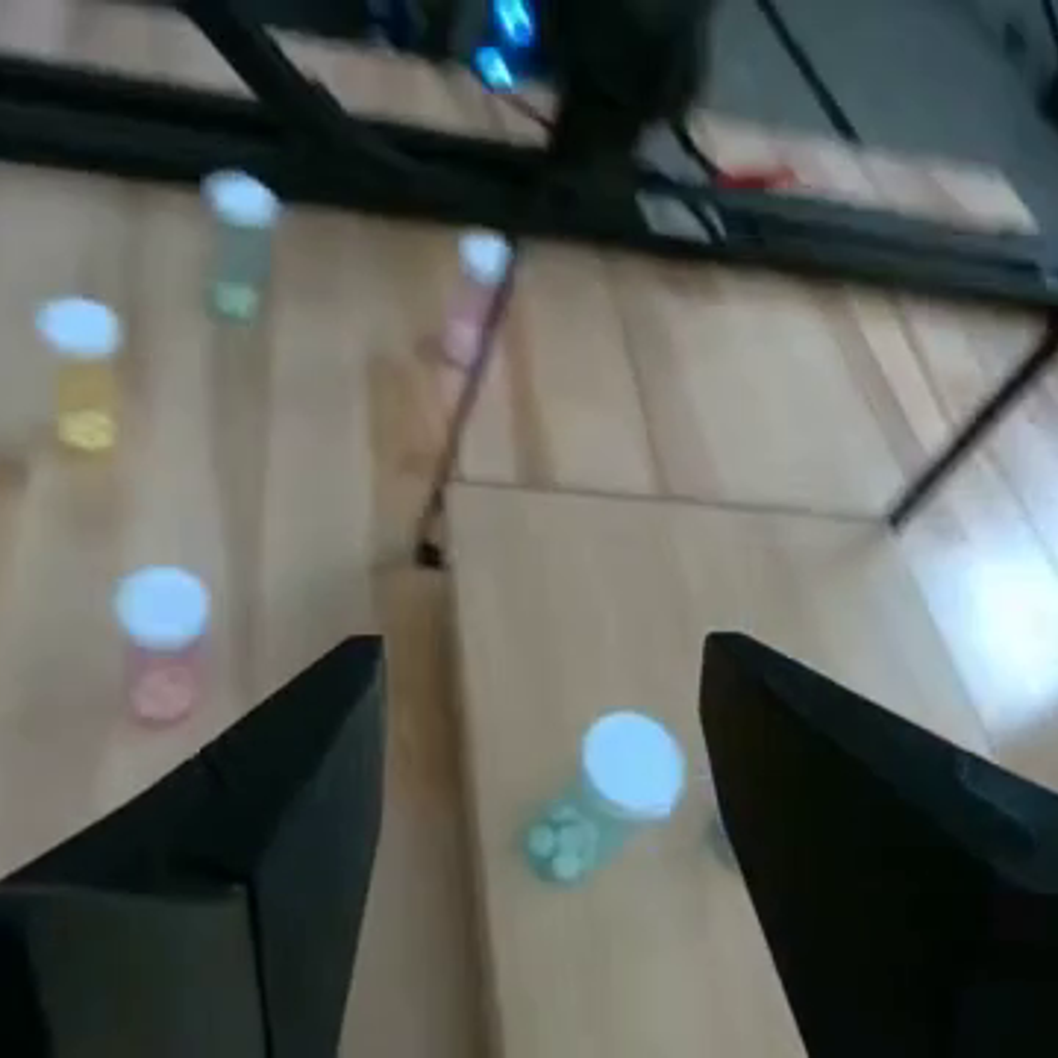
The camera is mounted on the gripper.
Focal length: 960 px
How far is the pink bottle at pixel (160, 601) from me, looking through this camera, in cm? Leave out the unit.
28.0
For my lab report, what is the width of the pink bottle at pixel (160, 601), in cm? Leave out the unit.
2.2
How far away from the viewer does the small yellowish bottle at pixel (80, 327) sit, in cm? Leave out the unit.
34.5
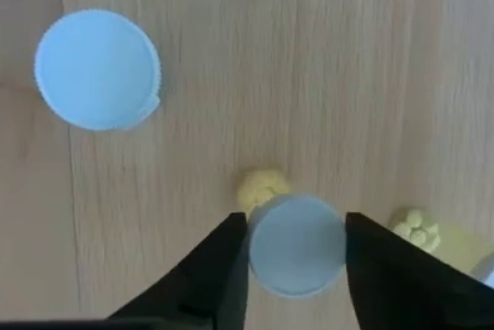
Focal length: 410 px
How far is the white cap at pixel (98, 65) from me, looking through this camera, in cm? Leave out the unit.
8.9
For my lab report, what is the width of the white cap at pixel (98, 65), in cm? Leave out the unit.
2.6
